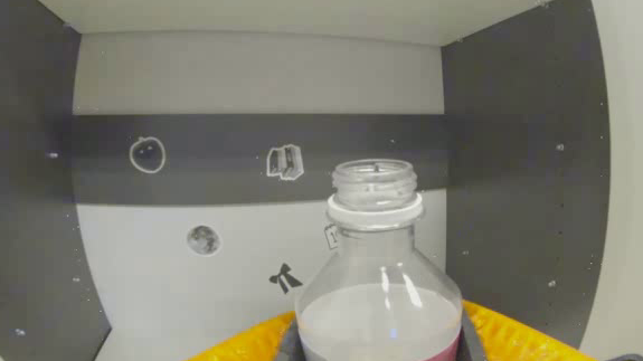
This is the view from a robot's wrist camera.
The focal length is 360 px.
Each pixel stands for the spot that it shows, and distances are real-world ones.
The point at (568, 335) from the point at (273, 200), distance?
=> 38.6 cm
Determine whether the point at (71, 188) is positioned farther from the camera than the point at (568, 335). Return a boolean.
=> true
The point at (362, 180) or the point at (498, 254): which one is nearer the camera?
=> the point at (362, 180)
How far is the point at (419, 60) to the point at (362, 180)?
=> 41.3 cm
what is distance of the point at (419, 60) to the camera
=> 45.7 cm
